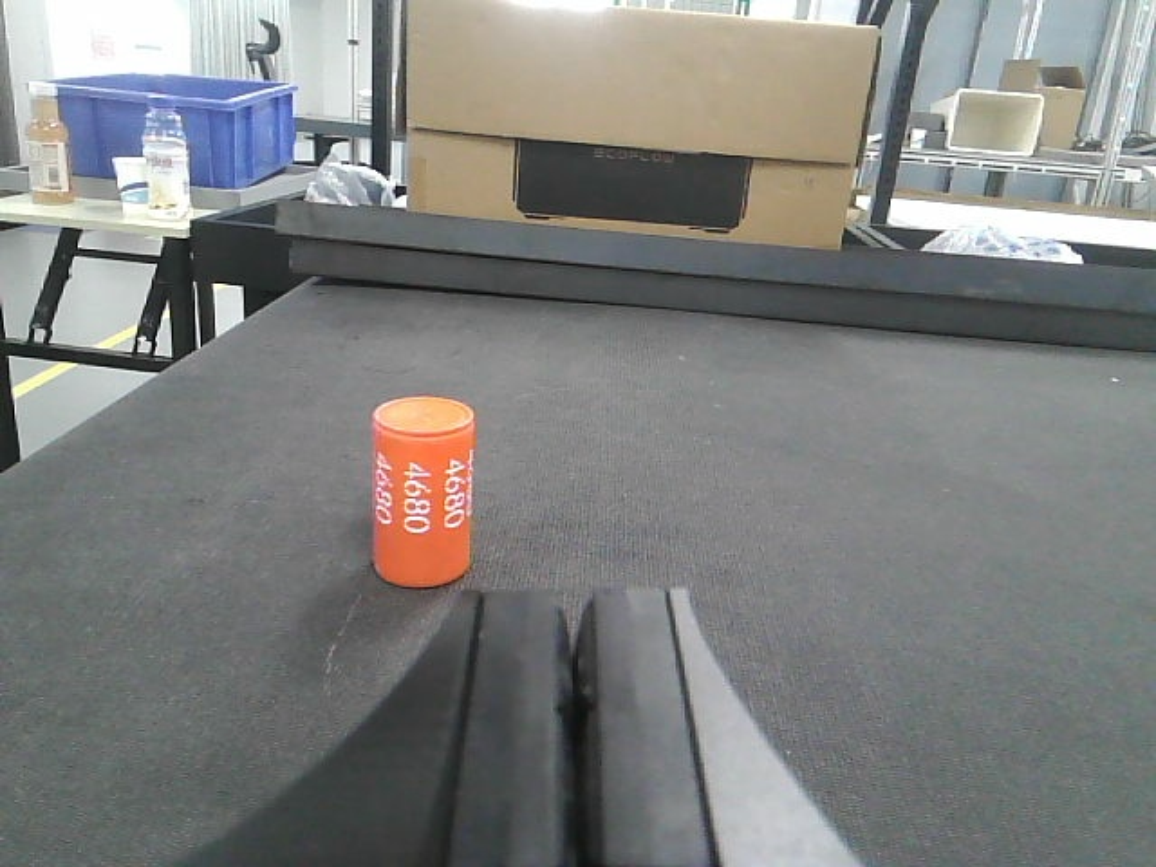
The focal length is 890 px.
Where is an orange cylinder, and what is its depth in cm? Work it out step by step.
Position in the image: (425, 494)
Edge pixels: (424, 396), (424, 587)
Size in the image = 587 − 396 = 191 px
True size ≈ 8.7 cm
Depth = focal length × true size / size in the image = 890 × 8.7 / 191 = 40.5 cm
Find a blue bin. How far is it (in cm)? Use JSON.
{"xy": [221, 138], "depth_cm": 147.6}
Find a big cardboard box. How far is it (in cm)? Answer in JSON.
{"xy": [633, 118], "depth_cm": 88.4}
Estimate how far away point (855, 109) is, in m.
0.880
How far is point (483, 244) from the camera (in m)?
0.908
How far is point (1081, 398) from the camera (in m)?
0.751
